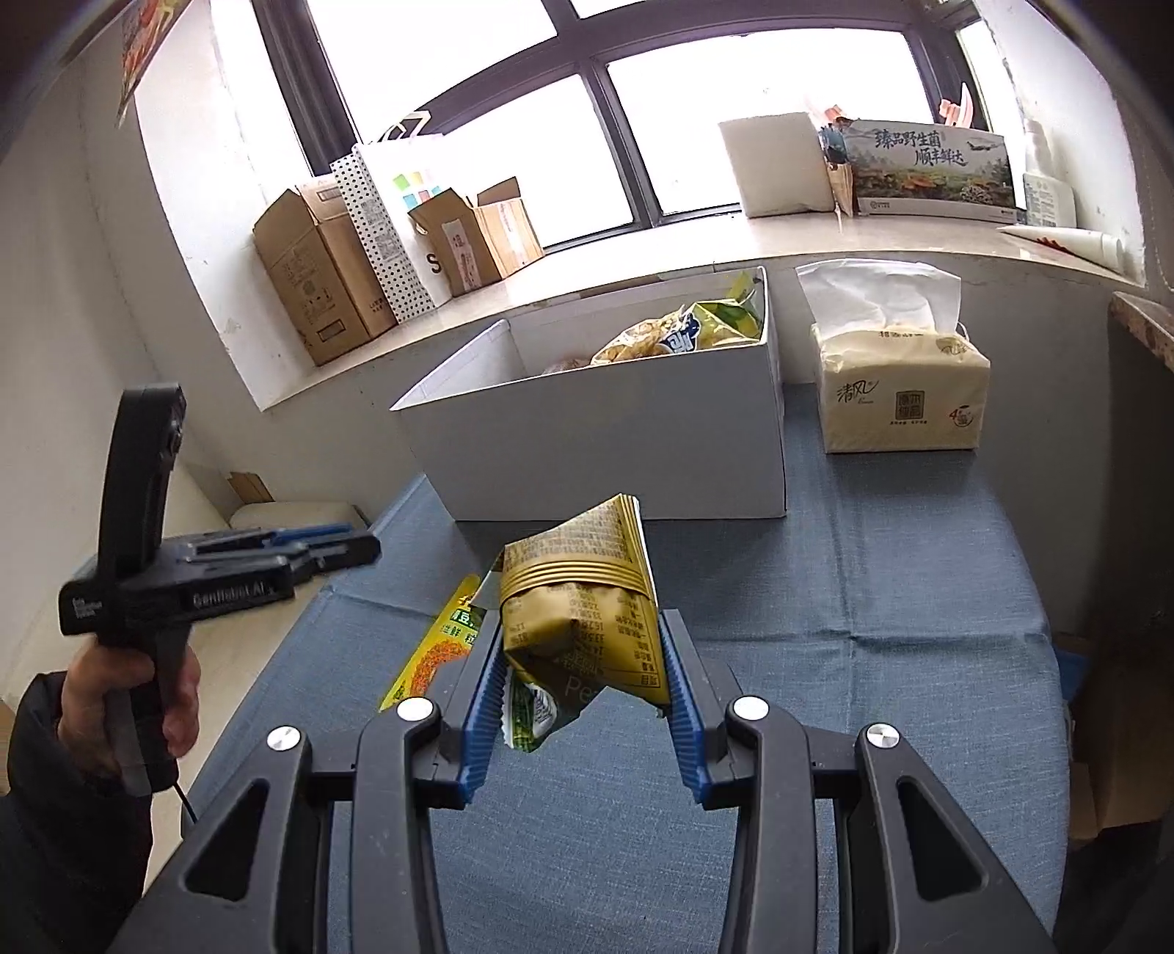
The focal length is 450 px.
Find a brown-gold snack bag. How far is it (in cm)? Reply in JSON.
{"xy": [580, 630], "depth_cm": 9.7}
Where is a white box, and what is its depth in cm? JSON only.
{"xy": [682, 432], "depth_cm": 26.2}
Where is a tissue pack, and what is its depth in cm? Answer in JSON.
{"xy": [902, 382], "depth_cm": 24.2}
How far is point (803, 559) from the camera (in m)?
0.245
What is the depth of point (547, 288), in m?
0.512
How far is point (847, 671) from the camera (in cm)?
18.3
